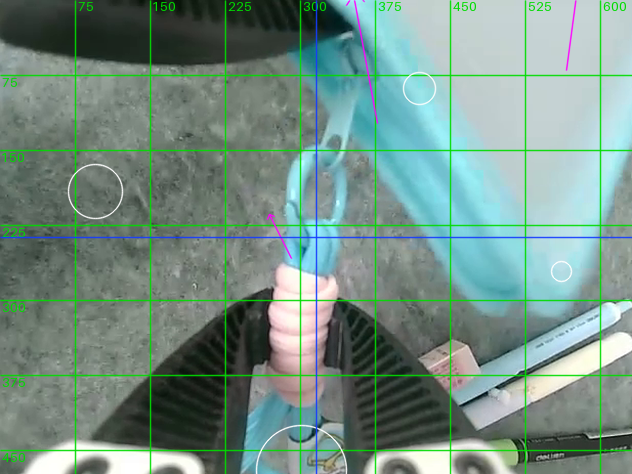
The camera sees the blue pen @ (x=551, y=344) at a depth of 228 mm.
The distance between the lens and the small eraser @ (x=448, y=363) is 207 mm.
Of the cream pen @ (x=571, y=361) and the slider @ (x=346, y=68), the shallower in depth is the slider.
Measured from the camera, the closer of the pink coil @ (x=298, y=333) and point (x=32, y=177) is the pink coil @ (x=298, y=333).
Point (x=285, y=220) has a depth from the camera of 209 mm.
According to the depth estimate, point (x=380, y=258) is 217 mm from the camera.
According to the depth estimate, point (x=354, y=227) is 214 mm from the camera.
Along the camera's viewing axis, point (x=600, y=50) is 230 mm out.
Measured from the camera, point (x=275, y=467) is 209 mm away.
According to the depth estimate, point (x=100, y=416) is 200 mm from the camera.
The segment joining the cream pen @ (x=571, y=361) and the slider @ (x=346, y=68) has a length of 191 mm.
